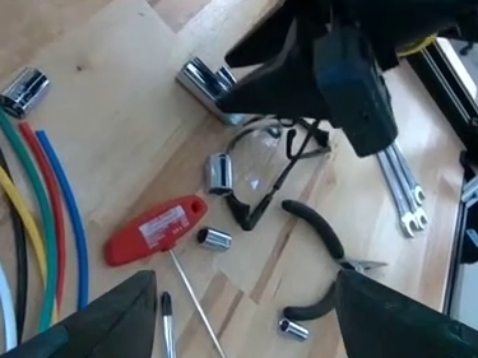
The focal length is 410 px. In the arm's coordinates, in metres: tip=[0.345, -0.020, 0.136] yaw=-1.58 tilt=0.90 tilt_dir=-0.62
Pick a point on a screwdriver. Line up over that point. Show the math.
Screwdriver: at (148, 236)
Spot straight below the gripper: (73, 329)
Gap right in the picture ≈ 0.033 m
Gap up in the picture ≈ 0.054 m
Picture right, in the arm's axes = (cos(yaw), sin(yaw)) = (cos(-1.58), sin(-1.58)) = (-0.009, -1.000)
Picture up, in the arm's axes = (-sin(yaw), cos(yaw)) = (1.000, -0.009)
Move = gap right * picture right + gap up * picture up = 0.033 * (-0.009, -1.000) + 0.054 * (1.000, -0.009) = (0.054, -0.033) m
Goal = tip + move = (0.345, -0.020) + (0.054, -0.033) = (0.399, -0.053) m
Length of the move = sqrt(0.054^2 + (-0.033)^2) = 0.063 m
Lined up already (within 0.02 m)? 0.063 >= 0.02, so no
